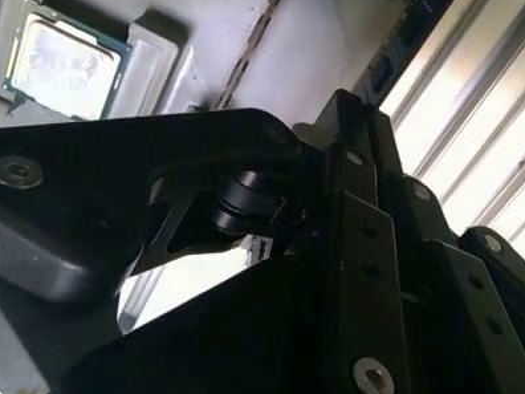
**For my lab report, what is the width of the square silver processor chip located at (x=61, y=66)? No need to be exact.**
I'd put it at 0.03 m.

